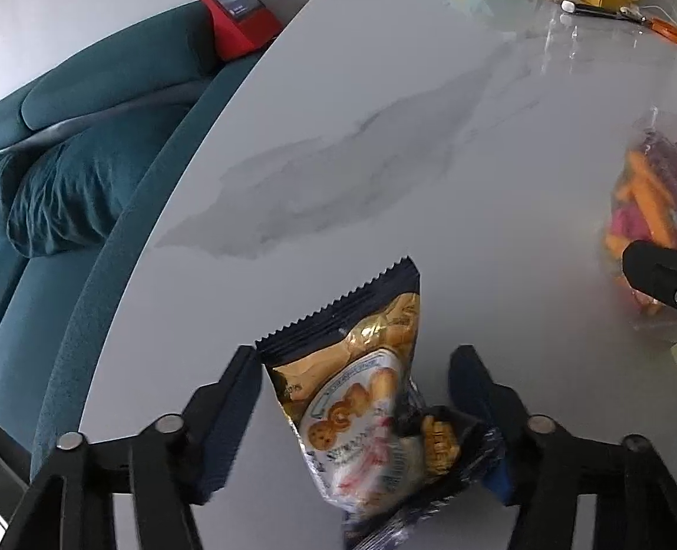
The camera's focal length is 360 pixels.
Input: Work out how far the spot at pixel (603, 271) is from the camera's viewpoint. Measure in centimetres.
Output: Roughly 13.3 centimetres
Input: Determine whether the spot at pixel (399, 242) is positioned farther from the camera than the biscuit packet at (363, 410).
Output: Yes
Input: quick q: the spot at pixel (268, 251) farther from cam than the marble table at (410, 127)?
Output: No
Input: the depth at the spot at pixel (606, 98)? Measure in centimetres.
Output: Roughly 20.5 centimetres
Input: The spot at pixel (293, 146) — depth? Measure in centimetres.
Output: Roughly 21.0 centimetres
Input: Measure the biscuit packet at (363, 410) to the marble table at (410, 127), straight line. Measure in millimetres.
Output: Roughly 173 millimetres
